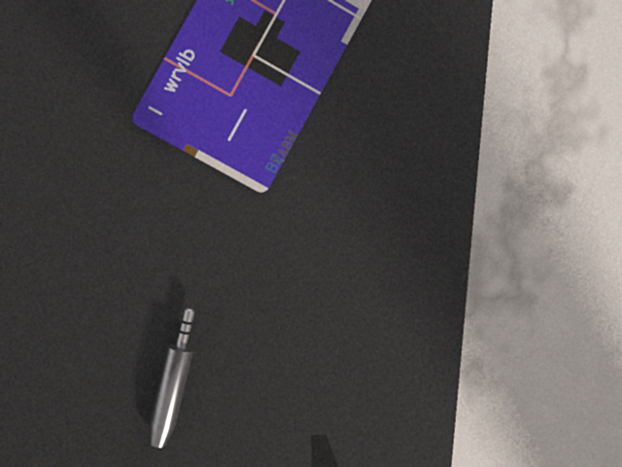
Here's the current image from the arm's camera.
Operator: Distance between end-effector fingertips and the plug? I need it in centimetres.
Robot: 3.7
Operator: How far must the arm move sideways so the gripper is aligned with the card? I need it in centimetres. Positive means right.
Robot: 2.0
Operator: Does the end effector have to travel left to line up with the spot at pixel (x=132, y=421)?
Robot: yes
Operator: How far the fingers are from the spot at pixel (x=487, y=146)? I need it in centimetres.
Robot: 15.0
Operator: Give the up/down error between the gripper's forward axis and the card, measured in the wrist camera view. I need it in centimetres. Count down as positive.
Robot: -9.4
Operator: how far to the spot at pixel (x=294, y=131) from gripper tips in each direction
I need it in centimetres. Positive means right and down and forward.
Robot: (3.7, -7.6, 7.0)
